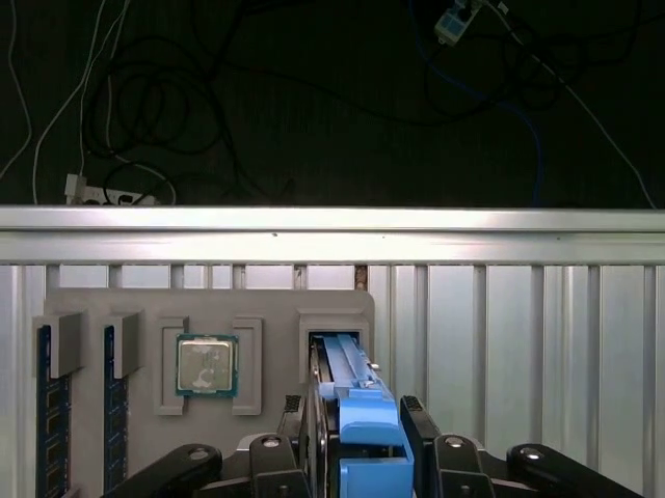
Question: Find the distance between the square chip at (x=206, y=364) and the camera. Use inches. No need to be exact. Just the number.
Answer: 10

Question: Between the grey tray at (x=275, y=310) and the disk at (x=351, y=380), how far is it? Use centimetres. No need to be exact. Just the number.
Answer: 12

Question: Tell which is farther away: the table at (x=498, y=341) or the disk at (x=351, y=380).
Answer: table

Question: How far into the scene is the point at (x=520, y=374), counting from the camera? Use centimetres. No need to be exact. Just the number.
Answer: 28

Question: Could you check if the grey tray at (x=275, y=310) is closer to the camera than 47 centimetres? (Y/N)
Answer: Y

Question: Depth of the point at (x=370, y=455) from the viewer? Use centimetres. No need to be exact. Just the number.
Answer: 11

